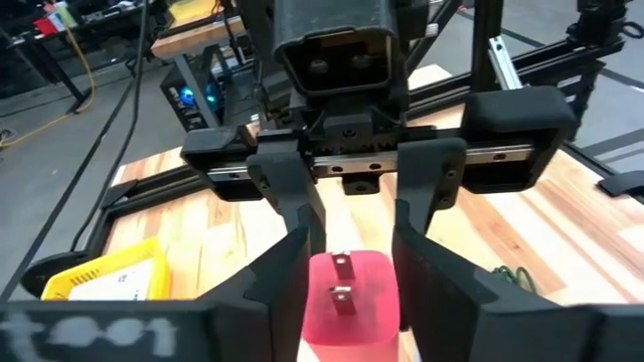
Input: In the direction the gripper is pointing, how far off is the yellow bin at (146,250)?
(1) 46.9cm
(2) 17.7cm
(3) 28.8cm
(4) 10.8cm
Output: 3
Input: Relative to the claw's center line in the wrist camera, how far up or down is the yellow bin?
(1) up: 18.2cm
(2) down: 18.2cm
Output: 2
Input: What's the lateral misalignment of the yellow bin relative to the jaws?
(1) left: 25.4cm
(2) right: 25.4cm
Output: 1
